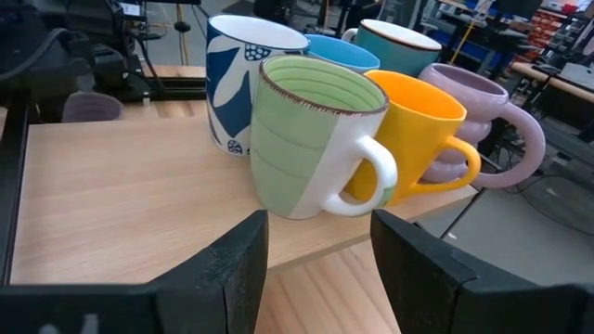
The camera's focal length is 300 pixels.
Prompt: Quick check: is the white handle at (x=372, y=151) more than 200 millimeters away from the fingertips on the gripper, as the crow flies? True or false?
Response: False

Prompt: Looking from the blue mug at (x=246, y=38) in the image, is the lilac mug at (x=481, y=96) up or down?
Response: Down

Prompt: does moving the lilac mug at (x=481, y=96) to the green mug at (x=320, y=105) mean bringing it closer to the camera or farther from the camera?
Response: Closer

Prompt: For a robot that picked up the lilac mug at (x=481, y=96), which way would it carry it to reach the green mug at (x=320, y=105), left or right in the frame?
Response: Left

